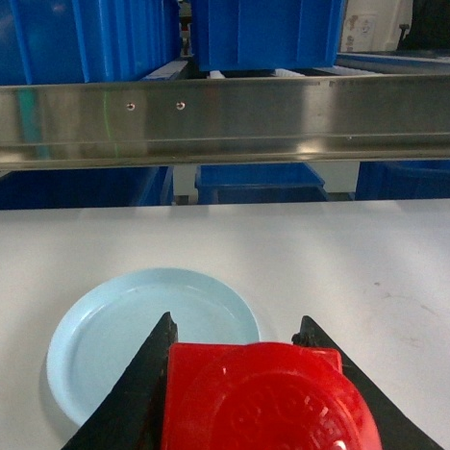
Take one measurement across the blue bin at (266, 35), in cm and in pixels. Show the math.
True size ≈ 31.9 cm
Opposite edges: (191, 35), (339, 35)
Apparent size = 339 - 191 = 148 px
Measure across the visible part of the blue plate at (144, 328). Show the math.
True size ≈ 18.3 cm
Opposite edges: (47, 376), (230, 288)
Apparent size = √((230 - 47)² + (376 - 288)²) = 203 px
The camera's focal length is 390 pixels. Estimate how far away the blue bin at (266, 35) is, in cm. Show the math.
Distance = focal length · true size / apparent size = 390 · 31.9 / 148 = 84.1 cm
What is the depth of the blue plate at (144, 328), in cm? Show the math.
Distance = focal length · true size / apparent size = 390 · 18.3 / 203 = 35.2 cm
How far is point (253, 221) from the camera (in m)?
0.521
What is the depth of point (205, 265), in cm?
44.7
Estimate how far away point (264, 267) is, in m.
0.443
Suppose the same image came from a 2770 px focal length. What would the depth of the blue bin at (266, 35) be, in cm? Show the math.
Distance = focal length · true size / apparent size = 2770 · 31.9 / 148 = 597.0 cm
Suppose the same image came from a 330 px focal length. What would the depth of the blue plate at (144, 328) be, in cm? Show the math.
Distance = focal length · true size / apparent size = 330 · 18.3 / 203 = 29.7 cm
